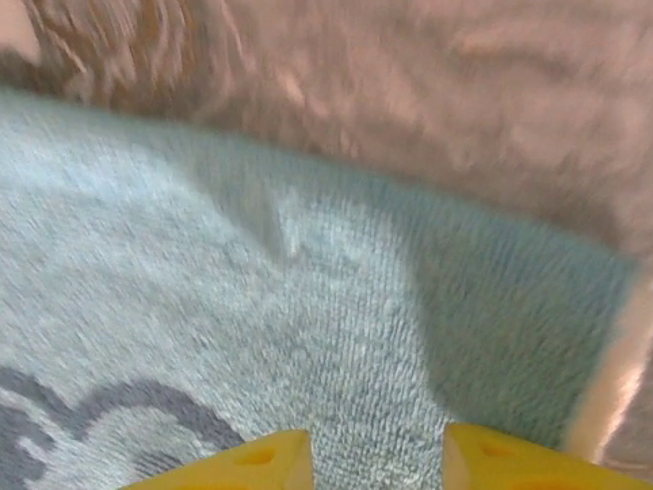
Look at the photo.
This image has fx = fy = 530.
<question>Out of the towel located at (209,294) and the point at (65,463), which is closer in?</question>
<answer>the towel located at (209,294)</answer>
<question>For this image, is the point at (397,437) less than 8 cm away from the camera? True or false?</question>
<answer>false</answer>
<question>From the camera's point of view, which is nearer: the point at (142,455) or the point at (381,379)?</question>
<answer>the point at (381,379)</answer>
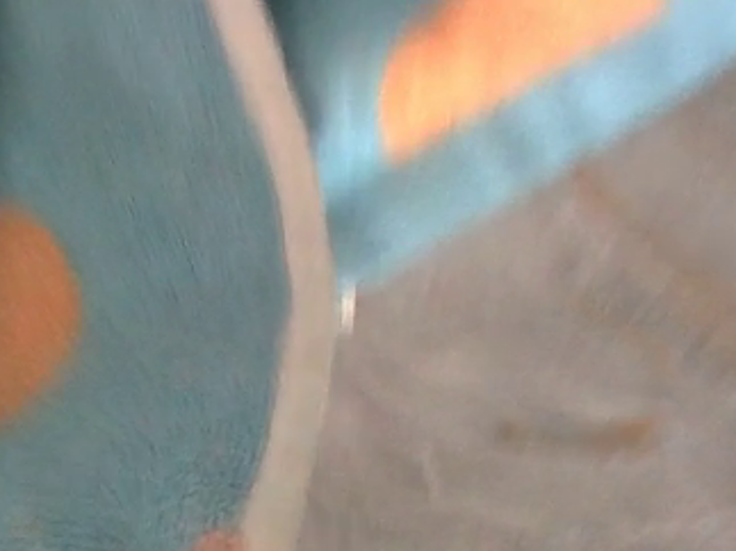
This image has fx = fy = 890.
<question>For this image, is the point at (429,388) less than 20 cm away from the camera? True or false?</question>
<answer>true</answer>
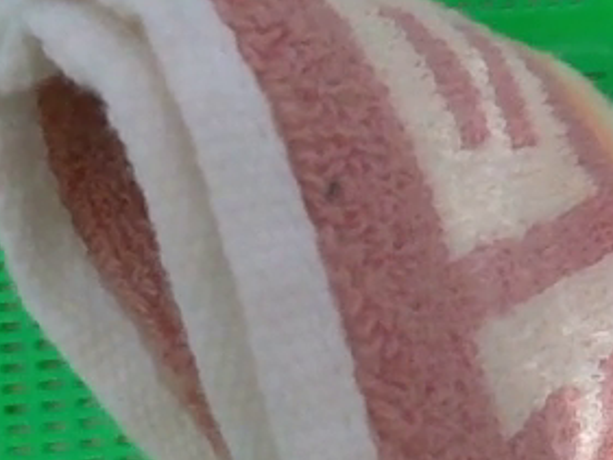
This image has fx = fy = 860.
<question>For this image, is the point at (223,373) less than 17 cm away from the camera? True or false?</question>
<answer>true</answer>
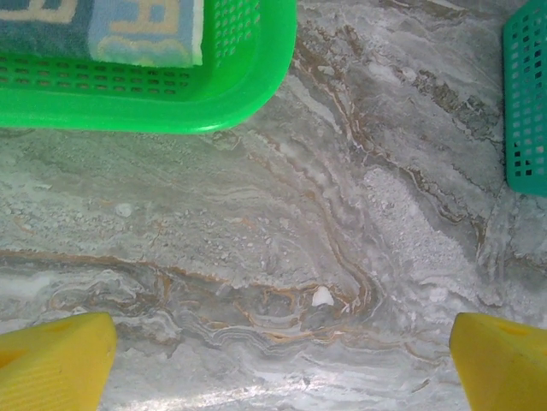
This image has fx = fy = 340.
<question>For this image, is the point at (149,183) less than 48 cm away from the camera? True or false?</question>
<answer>true</answer>
